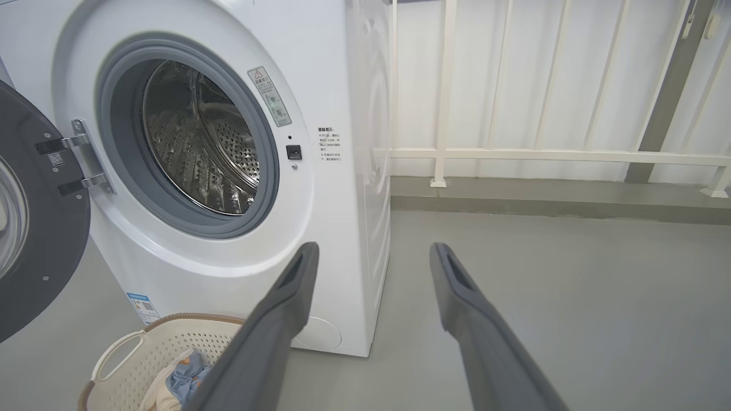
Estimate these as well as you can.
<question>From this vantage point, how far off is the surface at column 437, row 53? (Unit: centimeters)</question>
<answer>~107.6cm</answer>
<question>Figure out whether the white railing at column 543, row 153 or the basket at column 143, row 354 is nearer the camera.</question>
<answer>the basket</answer>
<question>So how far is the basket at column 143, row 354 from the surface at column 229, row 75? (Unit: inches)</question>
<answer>~21.3in</answer>
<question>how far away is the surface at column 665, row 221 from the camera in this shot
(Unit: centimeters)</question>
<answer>~102.3cm</answer>
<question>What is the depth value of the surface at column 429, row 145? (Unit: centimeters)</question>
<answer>~123.6cm</answer>
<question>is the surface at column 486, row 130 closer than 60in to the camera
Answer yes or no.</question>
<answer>yes</answer>
